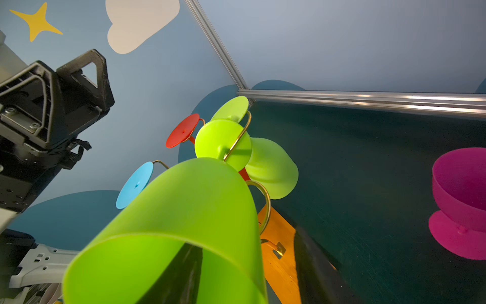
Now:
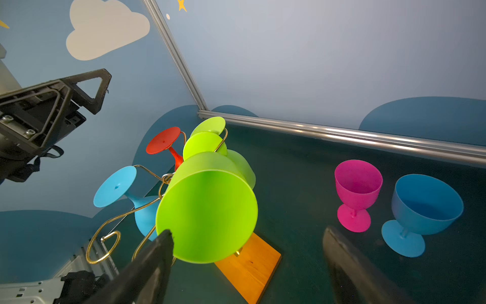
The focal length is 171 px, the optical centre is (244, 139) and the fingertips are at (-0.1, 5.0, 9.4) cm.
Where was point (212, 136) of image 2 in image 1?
[229, 125]
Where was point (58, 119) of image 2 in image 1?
[54, 110]
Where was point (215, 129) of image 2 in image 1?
[235, 114]
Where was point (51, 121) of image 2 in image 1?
[47, 113]
